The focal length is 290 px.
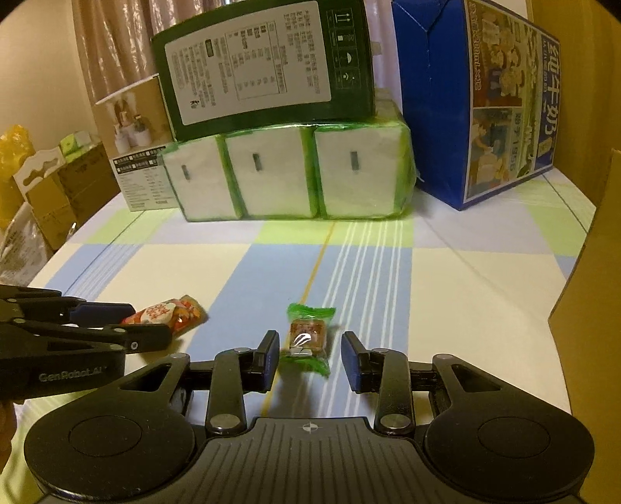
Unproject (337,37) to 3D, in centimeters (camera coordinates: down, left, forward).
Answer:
(-18.2, -2.2, 17.4)

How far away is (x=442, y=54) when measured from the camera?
18.9 centimetres

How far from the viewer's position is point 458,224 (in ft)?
0.829

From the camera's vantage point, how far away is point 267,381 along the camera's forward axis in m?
0.096

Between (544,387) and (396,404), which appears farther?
(544,387)

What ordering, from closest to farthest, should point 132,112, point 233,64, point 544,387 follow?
point 544,387 → point 233,64 → point 132,112

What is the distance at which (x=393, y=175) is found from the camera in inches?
9.48

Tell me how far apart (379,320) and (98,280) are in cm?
29.7

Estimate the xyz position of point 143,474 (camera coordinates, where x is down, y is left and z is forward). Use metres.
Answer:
(0.037, 0.030, 0.036)

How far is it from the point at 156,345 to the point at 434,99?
12.36 inches

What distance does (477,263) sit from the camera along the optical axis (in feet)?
0.693

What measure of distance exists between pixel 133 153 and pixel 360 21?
315 millimetres

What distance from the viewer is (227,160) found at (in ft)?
0.865

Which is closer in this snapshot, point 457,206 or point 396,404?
point 396,404

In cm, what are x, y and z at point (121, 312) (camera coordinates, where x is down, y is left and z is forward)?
(3.3, 14.2, 18.5)

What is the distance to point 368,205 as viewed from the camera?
10.46 inches

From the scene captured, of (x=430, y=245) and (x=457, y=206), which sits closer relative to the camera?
(x=430, y=245)

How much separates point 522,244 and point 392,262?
0.136 metres

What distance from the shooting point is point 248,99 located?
0.223 m

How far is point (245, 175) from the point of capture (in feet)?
0.890

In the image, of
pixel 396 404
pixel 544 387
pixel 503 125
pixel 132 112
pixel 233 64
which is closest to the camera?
pixel 396 404

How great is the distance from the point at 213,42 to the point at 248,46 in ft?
0.113

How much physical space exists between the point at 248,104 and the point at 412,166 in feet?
0.520
